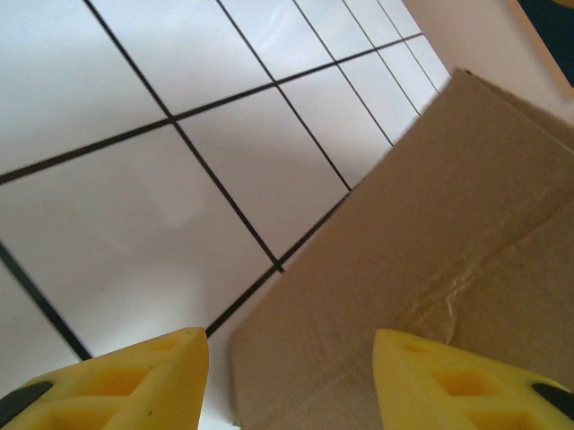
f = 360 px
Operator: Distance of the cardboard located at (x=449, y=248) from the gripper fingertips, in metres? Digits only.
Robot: 0.047
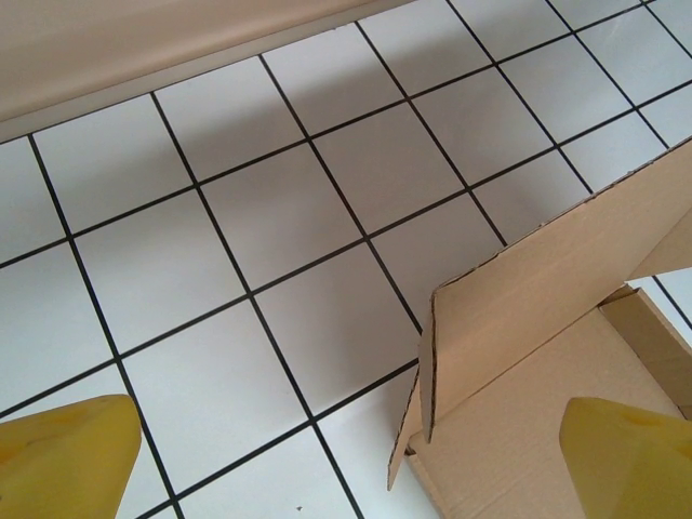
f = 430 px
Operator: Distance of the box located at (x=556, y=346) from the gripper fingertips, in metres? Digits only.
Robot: 0.284
